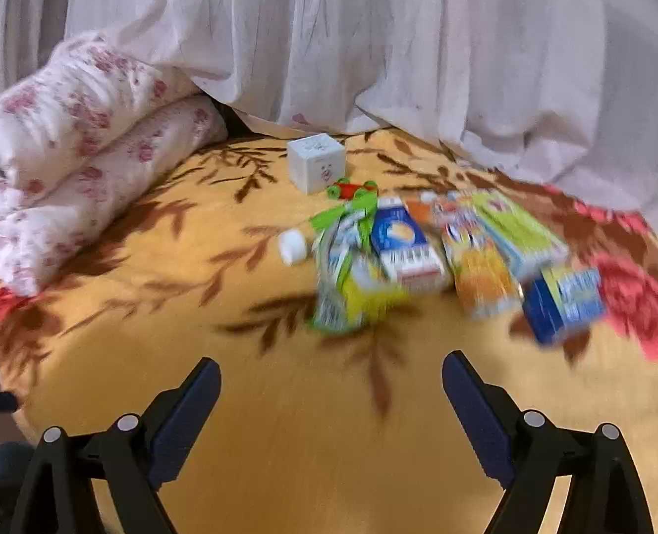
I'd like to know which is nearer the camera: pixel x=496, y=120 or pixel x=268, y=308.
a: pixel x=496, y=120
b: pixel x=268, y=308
b
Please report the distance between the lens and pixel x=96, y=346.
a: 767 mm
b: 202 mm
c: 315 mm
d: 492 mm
b
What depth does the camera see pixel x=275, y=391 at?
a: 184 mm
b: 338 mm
a
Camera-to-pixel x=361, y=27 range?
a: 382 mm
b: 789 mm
a
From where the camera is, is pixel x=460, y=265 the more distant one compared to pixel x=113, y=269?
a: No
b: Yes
a
